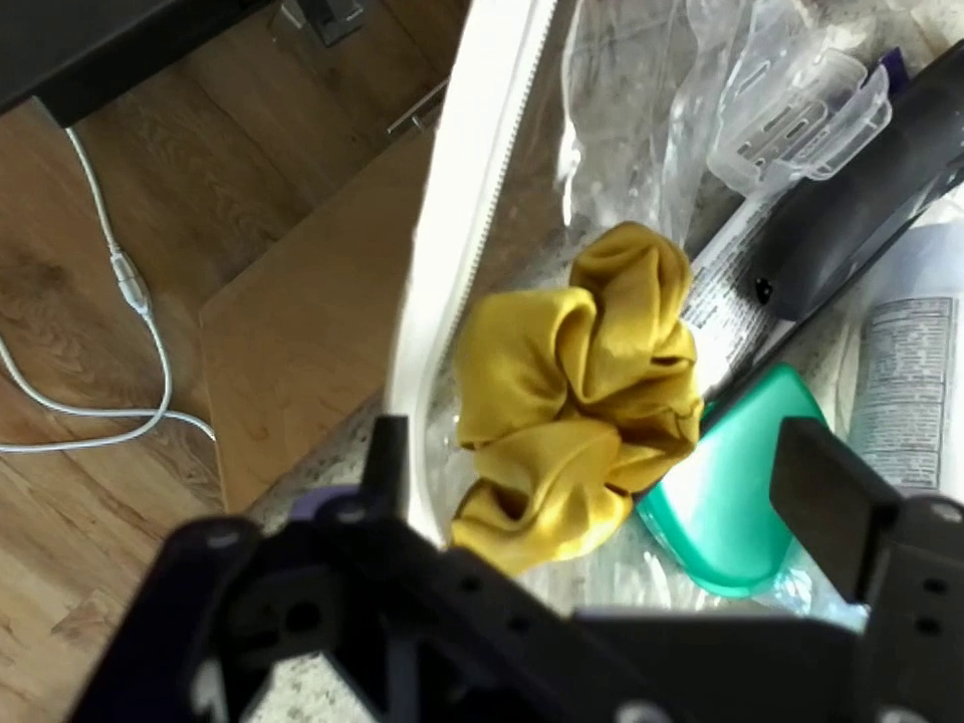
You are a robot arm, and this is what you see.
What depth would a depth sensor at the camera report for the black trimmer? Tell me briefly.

The z-distance from the camera to the black trimmer is 0.252m.

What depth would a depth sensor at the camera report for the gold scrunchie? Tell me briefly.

The z-distance from the camera to the gold scrunchie is 0.178m.

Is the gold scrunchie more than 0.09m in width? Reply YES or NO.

NO

